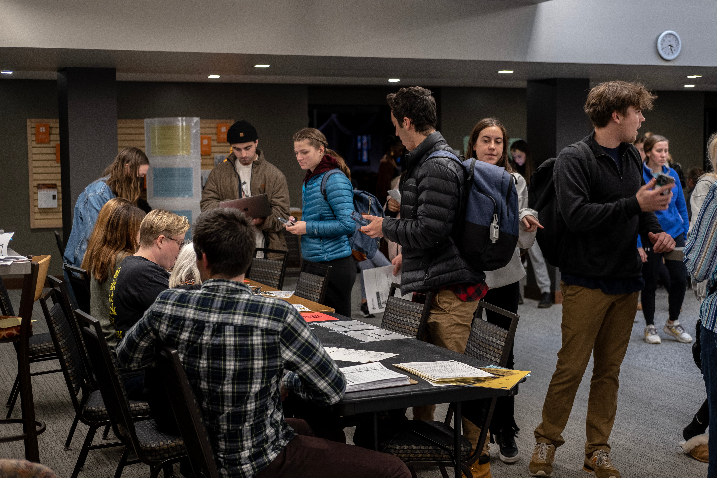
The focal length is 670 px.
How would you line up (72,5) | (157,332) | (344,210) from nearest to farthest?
(157,332) < (344,210) < (72,5)

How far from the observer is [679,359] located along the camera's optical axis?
18.0 ft

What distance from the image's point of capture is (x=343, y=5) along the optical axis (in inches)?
225

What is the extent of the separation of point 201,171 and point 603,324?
7.50 metres

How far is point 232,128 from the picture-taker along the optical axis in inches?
204

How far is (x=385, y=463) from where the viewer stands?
2068 mm

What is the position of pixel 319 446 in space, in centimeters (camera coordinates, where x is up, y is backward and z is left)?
(-62, -203, 12)

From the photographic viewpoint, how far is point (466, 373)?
2264mm

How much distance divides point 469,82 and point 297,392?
882cm

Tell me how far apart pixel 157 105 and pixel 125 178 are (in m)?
5.73

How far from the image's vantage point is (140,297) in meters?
2.80

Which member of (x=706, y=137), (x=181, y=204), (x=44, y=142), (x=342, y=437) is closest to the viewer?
(x=342, y=437)

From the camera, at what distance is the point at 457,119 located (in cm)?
1130

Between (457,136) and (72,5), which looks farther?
(457,136)

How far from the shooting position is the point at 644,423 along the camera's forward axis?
4039mm

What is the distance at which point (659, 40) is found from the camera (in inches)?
263

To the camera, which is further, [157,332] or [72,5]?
[72,5]

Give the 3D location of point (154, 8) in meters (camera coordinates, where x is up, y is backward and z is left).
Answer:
(1.82, -5.31, 1.61)

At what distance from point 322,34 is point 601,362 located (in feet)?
12.2

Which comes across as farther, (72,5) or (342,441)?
(72,5)

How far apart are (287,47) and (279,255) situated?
5.95ft

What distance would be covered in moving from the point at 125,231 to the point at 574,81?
19.5ft

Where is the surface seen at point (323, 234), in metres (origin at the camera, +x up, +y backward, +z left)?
(0.03, -4.36, 0.23)
